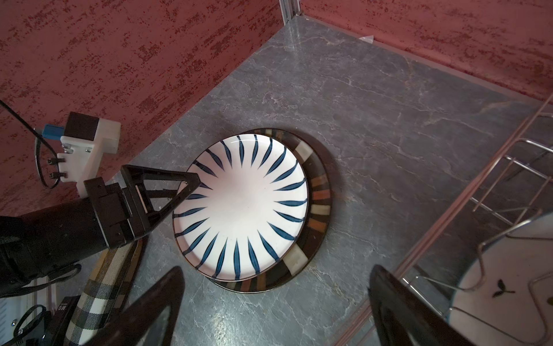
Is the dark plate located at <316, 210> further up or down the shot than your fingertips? Up.
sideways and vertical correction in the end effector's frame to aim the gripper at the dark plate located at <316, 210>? 0.059 m right; 0.071 m down.
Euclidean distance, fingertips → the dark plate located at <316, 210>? Around 0.167 m.
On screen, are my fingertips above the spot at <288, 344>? Yes.
